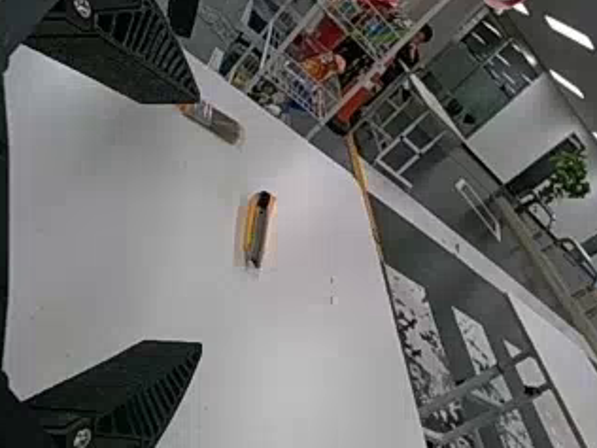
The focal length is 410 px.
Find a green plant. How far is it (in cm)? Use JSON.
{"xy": [569, 186], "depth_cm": 694.2}
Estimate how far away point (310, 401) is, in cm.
42.4
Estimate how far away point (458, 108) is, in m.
6.904
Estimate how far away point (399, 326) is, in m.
2.218
